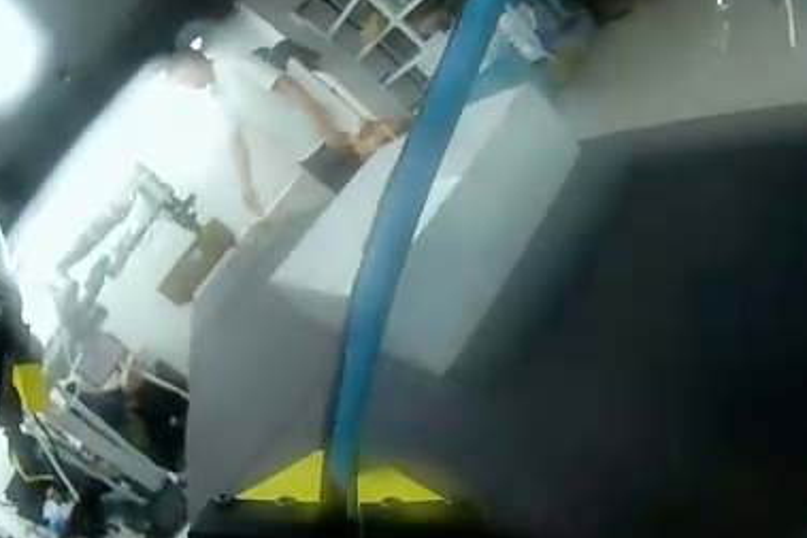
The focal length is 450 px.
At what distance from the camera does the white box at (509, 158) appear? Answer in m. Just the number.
0.387
